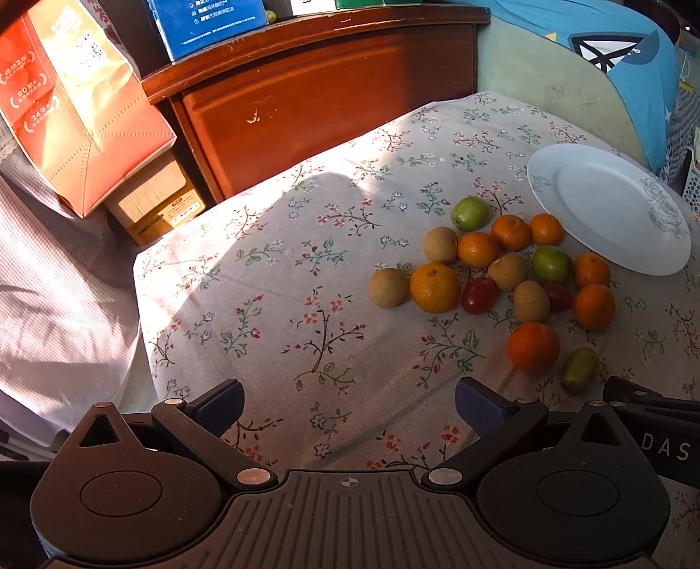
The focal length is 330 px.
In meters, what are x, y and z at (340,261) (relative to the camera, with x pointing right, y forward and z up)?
(-0.008, 0.259, 0.033)

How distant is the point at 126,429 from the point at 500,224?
258 millimetres

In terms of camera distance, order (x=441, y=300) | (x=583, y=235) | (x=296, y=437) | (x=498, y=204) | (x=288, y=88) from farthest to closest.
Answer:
(x=288, y=88) → (x=498, y=204) → (x=583, y=235) → (x=441, y=300) → (x=296, y=437)

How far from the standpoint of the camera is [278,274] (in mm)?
259

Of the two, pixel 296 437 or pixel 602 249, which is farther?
pixel 602 249

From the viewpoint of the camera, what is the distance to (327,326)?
22.2cm

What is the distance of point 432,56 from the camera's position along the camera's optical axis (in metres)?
0.35

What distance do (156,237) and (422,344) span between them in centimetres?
45.2

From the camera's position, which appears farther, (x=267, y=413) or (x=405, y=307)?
(x=405, y=307)

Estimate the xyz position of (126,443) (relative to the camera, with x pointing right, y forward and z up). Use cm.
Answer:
(-5.6, 6.2, -3.5)

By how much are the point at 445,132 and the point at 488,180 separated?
11.2cm

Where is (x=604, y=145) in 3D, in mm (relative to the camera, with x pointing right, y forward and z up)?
(343, 302, 212)

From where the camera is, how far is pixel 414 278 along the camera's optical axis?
0.21 metres

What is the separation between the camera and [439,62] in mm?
369

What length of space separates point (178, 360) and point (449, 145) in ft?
1.18

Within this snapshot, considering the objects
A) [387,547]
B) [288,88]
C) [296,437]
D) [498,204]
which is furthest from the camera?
[288,88]

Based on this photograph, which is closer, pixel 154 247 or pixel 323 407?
pixel 323 407

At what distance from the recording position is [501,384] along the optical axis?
0.584 ft

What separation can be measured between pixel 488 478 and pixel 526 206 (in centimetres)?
28.0

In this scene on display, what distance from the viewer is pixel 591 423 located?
0.248 feet

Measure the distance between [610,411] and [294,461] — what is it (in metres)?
0.16

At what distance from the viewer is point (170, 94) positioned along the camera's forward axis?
229 millimetres

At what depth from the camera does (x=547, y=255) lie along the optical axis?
203mm
